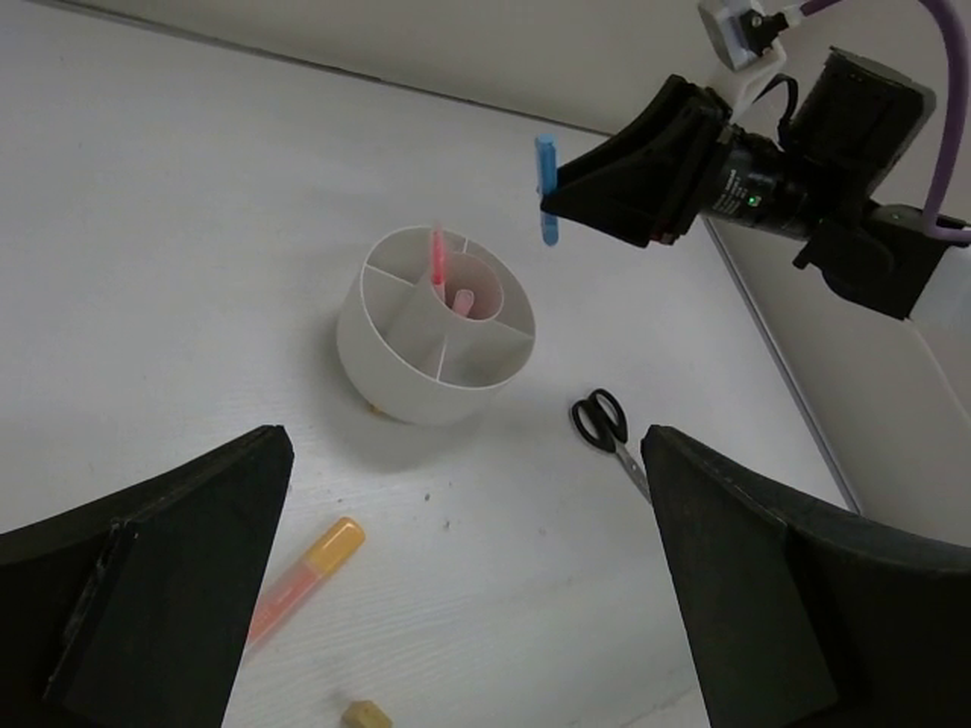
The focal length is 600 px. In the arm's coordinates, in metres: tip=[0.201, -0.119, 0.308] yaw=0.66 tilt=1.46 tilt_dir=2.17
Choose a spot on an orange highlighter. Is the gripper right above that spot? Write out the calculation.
Orange highlighter: pixel (336, 546)
Going straight down, the gripper lands at: (264, 622)
Offset right in the picture ≈ 0.037 m
Offset up in the picture ≈ 0.050 m
Picture right, in the arm's axes = (cos(yaw), sin(yaw)) = (cos(0.66), sin(0.66)) = (0.790, 0.613)
Picture up, in the arm's axes = (-sin(yaw), cos(yaw)) = (-0.613, 0.790)
Move = offset right × picture right + offset up × picture up = 0.037 × (0.790, 0.613) + 0.050 × (-0.613, 0.790) = (-0.001, 0.062) m
Target = tip + move = (0.201, -0.119) + (-0.001, 0.062) = (0.200, -0.057) m
Distance to move = √((-0.001)² + 0.062²) = 0.062 m
Lined up (within 0.02 m)? 0.062 ≥ 0.02, so no
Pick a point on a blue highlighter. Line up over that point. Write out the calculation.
Blue highlighter: pixel (543, 143)
Going straight down, the gripper lands at: (264, 622)
Offset right in the picture ≈ 0.094 m
Offset up in the picture ≈ 0.276 m
Picture right, in the arm's axes = (cos(yaw), sin(yaw)) = (cos(0.66), sin(0.66)) = (0.790, 0.613)
Picture up, in the arm's axes = (-sin(yaw), cos(yaw)) = (-0.613, 0.790)
Move = offset right × picture right + offset up × picture up = 0.094 × (0.790, 0.613) + 0.276 × (-0.613, 0.790) = (-0.095, 0.276) m
Target = tip + move = (0.201, -0.119) + (-0.095, 0.276) = (0.106, 0.157) m
Distance to move = √((-0.095)² + 0.276²) = 0.292 m
Lined up before the move (within 0.02 m)? 0.292 ≥ 0.02, so no
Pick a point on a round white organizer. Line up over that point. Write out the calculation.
Round white organizer: pixel (430, 364)
Going straight down, the gripper lands at: (264, 622)
Offset right in the picture ≈ 0.074 m
Offset up in the picture ≈ 0.172 m
Picture right, in the arm's axes = (cos(yaw), sin(yaw)) = (cos(0.66), sin(0.66)) = (0.790, 0.613)
Picture up, in the arm's axes = (-sin(yaw), cos(yaw)) = (-0.613, 0.790)
Move = offset right × picture right + offset up × picture up = 0.074 × (0.790, 0.613) + 0.172 × (-0.613, 0.790) = (-0.047, 0.181) m
Target = tip + move = (0.201, -0.119) + (-0.047, 0.181) = (0.154, 0.062) m
Distance to move = √((-0.047)² + 0.181²) = 0.187 m
Lined up before the move (within 0.02 m)? 0.187 ≥ 0.02, so no
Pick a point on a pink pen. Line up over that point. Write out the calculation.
Pink pen: pixel (440, 287)
Going straight down, the gripper lands at: (264, 622)
Offset right in the picture ≈ 0.065 m
Offset up in the picture ≈ 0.216 m
Picture right, in the arm's axes = (cos(yaw), sin(yaw)) = (cos(0.66), sin(0.66)) = (0.790, 0.613)
Picture up, in the arm's axes = (-sin(yaw), cos(yaw)) = (-0.613, 0.790)
Move = offset right × picture right + offset up × picture up = 0.065 × (0.790, 0.613) + 0.216 × (-0.613, 0.790) = (-0.081, 0.210) m
Target = tip + move = (0.201, -0.119) + (-0.081, 0.210) = (0.120, 0.091) m
Distance to move = √((-0.081)² + 0.210²) = 0.225 m
Lined up before the move (within 0.02 m)? 0.225 ≥ 0.02, so no
